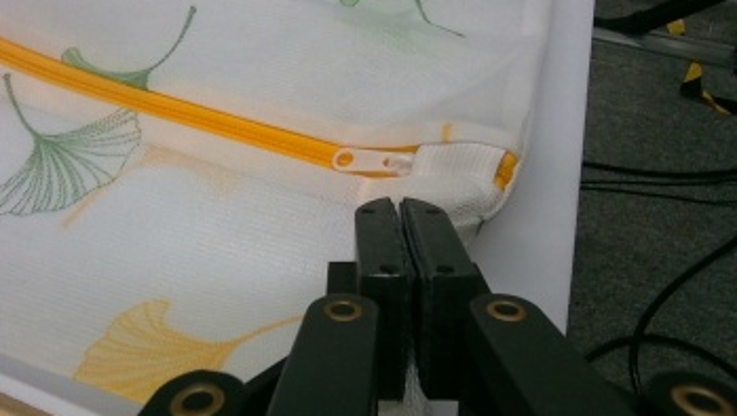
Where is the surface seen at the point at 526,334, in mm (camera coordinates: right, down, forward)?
(22, 18, 65)

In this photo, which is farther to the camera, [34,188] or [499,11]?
[499,11]

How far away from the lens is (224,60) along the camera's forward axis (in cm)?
19.2

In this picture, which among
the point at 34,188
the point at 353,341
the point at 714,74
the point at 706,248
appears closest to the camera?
the point at 353,341

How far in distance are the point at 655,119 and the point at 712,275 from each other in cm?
36.0

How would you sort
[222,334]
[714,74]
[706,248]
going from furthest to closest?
[714,74] → [706,248] → [222,334]

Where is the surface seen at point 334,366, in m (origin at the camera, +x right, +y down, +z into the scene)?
(-0.004, 0.021, 0.060)

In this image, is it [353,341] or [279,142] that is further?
[279,142]

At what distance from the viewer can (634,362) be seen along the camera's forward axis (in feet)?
2.399

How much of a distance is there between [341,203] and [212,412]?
0.359 feet

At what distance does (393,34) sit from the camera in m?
0.193

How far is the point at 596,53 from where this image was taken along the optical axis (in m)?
1.107

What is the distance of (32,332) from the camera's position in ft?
0.425

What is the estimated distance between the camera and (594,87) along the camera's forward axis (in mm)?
1045

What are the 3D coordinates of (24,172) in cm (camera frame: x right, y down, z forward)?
(-13.2, -1.4, 17.0)

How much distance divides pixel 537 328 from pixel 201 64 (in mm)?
174

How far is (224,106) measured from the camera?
180 millimetres

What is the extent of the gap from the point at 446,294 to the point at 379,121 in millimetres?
106

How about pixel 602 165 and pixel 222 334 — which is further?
pixel 602 165

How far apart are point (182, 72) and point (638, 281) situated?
2.740 ft

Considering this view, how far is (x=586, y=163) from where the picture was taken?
931 millimetres

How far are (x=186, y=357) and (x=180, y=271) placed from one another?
0.104 ft

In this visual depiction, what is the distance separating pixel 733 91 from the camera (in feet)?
3.373
